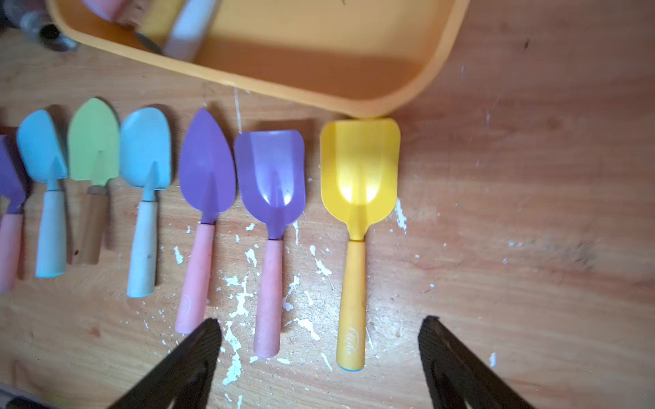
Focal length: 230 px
Input: Would tapping the light blue rounded shovel at column 144, row 130 from the left move it closer to the middle of the image?
1) no 2) yes
Output: 2) yes
Input: Would shoving the light blue rounded shovel at column 144, row 130 rightward bring it closer to the middle of the picture?
1) no 2) yes
Output: 2) yes
Input: If a waterline drawn on the image rose steadily from its bottom edge, which of the pink handle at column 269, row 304 or the light blue rounded shovel at column 144, row 130 would it reach last?
1) the light blue rounded shovel 2) the pink handle
Output: 1) the light blue rounded shovel
